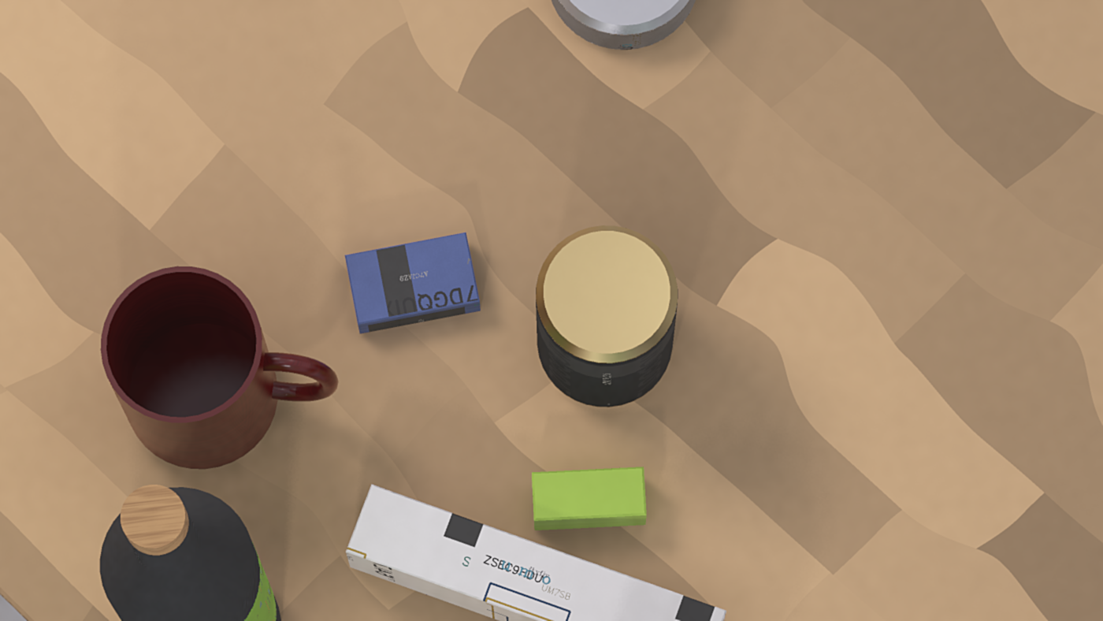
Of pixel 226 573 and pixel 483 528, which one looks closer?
pixel 226 573

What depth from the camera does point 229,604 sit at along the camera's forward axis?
188.7 centimetres

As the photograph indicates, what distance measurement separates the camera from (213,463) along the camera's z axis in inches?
82.37

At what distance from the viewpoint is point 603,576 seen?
2040mm

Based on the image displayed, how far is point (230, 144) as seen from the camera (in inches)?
84.54

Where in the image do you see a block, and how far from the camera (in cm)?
[588,498], 206.8 cm

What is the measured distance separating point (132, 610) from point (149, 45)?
1.335 ft

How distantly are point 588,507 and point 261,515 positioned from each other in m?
0.18

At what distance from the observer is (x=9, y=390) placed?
6.932 ft

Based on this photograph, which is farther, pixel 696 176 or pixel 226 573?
pixel 696 176

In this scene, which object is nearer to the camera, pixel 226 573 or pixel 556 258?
pixel 226 573

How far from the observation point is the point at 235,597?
74.33 inches

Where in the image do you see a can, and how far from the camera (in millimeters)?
(606, 315), 2008 millimeters

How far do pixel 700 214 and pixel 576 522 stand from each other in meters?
0.19

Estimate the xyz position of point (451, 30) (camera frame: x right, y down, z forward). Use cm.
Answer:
(-5.6, -15.6, 216.4)

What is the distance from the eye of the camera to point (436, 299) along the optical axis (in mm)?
2101

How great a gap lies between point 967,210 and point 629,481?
24.7 centimetres

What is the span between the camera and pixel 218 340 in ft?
6.94

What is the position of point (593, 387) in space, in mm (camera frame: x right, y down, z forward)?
(22, 41, 2062)
